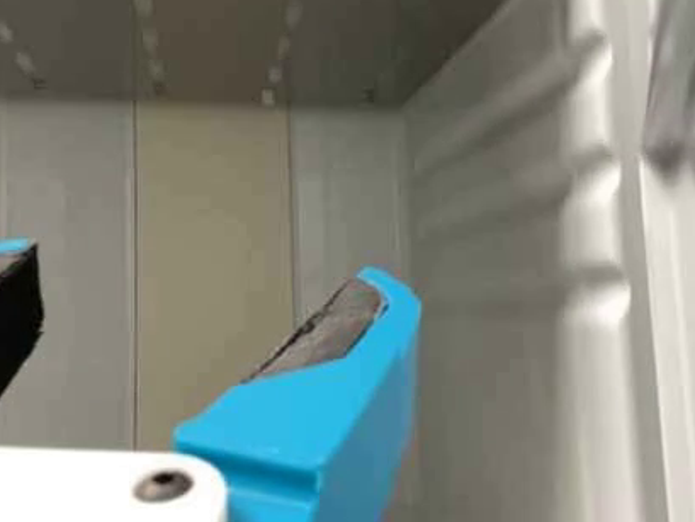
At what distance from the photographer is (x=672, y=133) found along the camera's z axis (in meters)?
0.23

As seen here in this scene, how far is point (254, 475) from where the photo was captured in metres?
0.07

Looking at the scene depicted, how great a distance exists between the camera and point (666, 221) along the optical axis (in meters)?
0.24

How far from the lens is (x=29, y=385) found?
469mm

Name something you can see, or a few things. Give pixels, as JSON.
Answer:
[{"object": "moulded ridges", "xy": [587, 172]}]

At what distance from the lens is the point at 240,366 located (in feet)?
1.57

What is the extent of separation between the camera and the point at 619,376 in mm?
257

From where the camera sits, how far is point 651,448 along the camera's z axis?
9.73 inches
